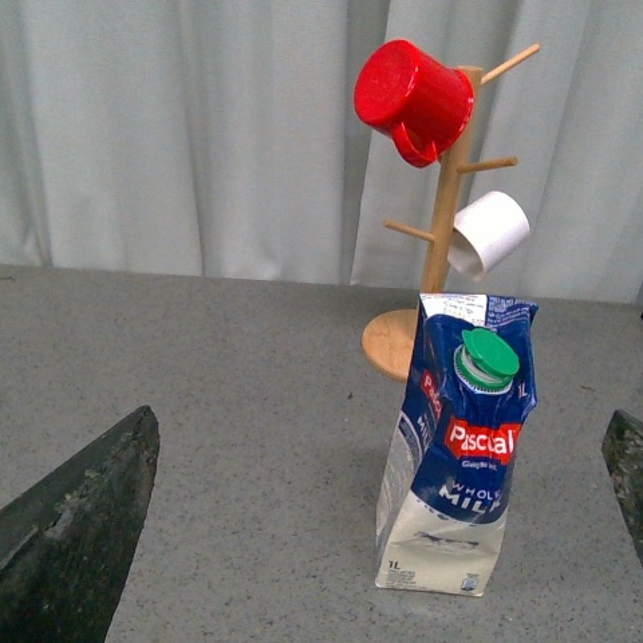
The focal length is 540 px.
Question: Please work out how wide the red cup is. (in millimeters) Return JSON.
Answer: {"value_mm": 93}

